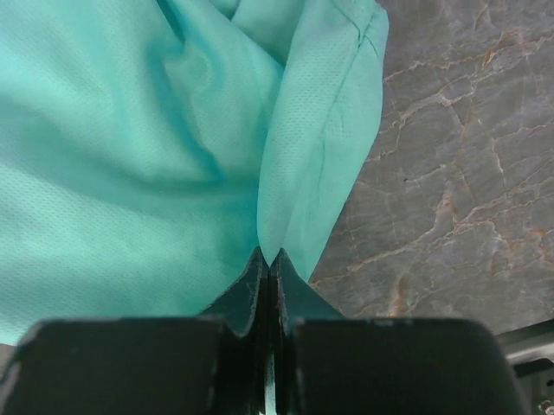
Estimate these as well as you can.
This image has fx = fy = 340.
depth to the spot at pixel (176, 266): 15.6 centimetres
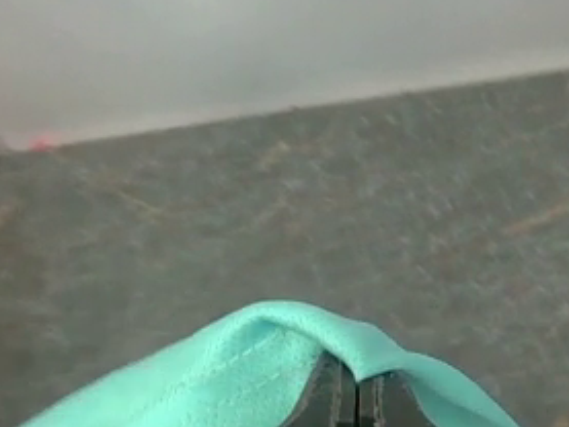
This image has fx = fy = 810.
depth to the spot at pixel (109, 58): 76.4 centimetres
